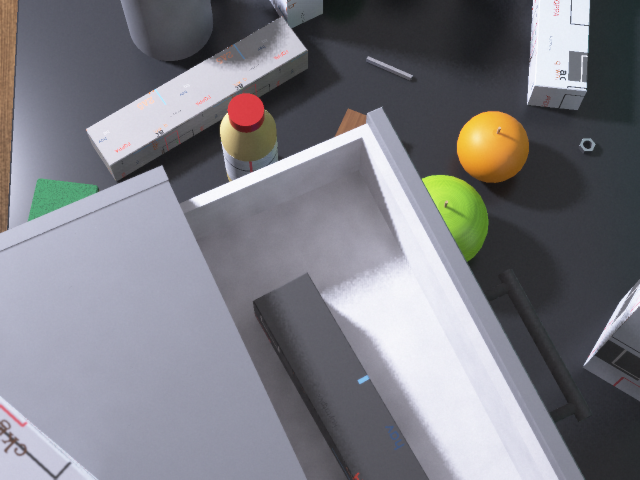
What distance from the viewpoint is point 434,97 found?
1099 mm

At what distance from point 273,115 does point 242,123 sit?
0.479 ft

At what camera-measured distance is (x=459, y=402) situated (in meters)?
0.806

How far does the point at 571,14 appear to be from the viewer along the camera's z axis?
108.5cm

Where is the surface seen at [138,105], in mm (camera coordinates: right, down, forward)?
(-166, -123, 1053)

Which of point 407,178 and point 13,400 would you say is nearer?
point 13,400

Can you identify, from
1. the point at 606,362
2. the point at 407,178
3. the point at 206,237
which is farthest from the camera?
the point at 606,362

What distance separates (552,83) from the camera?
3.478 feet

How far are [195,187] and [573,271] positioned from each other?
353 millimetres

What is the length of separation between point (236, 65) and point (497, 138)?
250 millimetres

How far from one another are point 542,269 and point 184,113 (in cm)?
35.4

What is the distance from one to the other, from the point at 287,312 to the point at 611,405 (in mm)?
358

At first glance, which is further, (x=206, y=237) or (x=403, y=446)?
(x=206, y=237)

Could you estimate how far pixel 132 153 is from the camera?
1038 mm

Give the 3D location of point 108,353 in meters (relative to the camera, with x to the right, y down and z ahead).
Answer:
(-0.134, 0.072, 0.728)

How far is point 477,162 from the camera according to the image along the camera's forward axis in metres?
1.027

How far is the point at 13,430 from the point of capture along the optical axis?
0.415 m

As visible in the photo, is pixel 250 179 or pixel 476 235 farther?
pixel 476 235

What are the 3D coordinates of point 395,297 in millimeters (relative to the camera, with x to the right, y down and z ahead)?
(54, 41, 832)

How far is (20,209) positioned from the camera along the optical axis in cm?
105.6

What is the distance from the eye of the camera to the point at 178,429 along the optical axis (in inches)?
28.04

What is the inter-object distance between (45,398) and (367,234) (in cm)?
26.4

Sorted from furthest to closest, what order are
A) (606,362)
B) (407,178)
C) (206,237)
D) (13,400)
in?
(606,362), (206,237), (407,178), (13,400)
